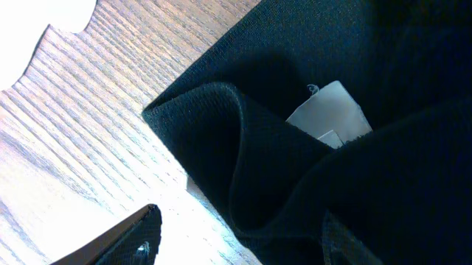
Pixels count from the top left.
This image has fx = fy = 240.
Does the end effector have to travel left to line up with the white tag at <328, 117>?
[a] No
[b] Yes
[a] No
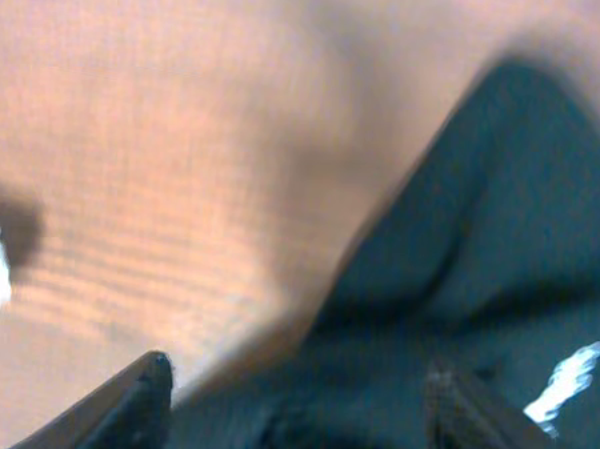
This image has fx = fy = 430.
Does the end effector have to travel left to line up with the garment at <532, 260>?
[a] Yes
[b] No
[b] No
